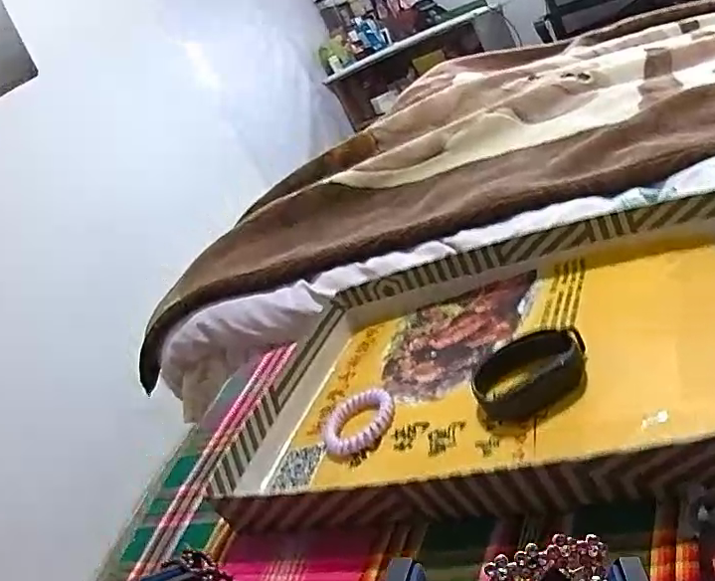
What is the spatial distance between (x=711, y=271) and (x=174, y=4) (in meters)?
2.169

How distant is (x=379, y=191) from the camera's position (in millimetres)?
1003

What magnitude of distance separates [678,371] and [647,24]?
1696 mm

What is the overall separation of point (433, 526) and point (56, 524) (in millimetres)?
1336

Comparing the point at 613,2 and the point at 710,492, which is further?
the point at 613,2

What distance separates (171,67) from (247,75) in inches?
14.95

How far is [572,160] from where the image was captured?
763 millimetres

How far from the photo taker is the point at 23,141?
145.5cm

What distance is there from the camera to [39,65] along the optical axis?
4.998 feet

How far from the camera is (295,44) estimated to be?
2.551m

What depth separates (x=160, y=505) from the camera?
46.0 cm

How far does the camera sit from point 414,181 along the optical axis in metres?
0.994

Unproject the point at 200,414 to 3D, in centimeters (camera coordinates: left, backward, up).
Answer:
(25.4, -94.1, -18.4)

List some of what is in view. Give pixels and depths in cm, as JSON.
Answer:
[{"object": "bed", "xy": [714, 85], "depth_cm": 79.4}]

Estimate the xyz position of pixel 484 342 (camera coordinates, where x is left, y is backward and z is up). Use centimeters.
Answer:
(-8.3, -39.3, -3.4)

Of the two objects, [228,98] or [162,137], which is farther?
[228,98]

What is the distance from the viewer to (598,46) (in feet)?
5.042

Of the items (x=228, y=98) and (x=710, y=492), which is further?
(x=228, y=98)
